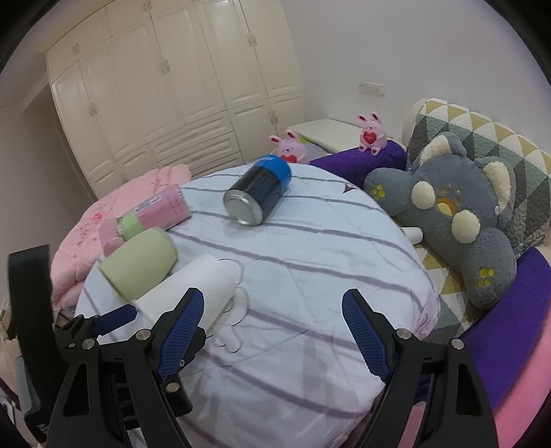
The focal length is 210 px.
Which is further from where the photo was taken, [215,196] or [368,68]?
[368,68]

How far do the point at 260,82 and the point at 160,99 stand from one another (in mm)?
915

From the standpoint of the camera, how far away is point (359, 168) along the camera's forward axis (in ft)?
2.276

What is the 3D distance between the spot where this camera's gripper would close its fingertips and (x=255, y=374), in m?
0.083

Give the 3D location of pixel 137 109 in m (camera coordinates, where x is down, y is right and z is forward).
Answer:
(-1.127, -1.187, 1.360)

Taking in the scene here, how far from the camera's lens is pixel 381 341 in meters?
0.067

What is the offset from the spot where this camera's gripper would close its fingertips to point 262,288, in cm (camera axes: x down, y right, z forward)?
(1.8, -1.1, 8.9)

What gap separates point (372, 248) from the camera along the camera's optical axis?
21.8 cm

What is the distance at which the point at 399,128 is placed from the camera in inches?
36.48

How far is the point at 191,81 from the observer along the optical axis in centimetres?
138.9

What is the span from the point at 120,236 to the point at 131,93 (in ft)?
6.045

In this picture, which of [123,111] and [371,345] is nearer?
[371,345]

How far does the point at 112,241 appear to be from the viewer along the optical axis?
29.8 centimetres

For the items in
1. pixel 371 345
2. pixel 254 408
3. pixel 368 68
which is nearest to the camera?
pixel 371 345

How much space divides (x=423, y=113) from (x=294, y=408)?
96.8 centimetres

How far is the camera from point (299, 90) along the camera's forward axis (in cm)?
170.1

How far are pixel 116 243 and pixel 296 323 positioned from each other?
328 mm

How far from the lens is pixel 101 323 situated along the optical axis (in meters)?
0.140

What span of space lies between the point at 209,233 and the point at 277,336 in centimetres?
19.5

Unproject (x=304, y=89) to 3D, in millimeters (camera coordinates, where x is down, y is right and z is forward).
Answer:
(-1439, 322, 1708)

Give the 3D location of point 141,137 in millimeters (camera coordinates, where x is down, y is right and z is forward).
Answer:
(-904, -1191, 1525)

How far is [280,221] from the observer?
29.5 centimetres

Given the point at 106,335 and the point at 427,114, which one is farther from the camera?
the point at 427,114

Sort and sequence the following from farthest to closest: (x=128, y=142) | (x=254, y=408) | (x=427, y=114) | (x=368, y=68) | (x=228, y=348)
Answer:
(x=128, y=142) → (x=368, y=68) → (x=427, y=114) → (x=228, y=348) → (x=254, y=408)

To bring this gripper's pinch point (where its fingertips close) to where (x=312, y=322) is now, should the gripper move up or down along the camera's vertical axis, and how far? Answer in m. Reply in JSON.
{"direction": "down", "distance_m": 0.040}

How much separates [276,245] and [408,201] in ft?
1.869

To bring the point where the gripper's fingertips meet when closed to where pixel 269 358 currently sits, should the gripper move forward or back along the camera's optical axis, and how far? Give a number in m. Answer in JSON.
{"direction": "forward", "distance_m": 0.030}
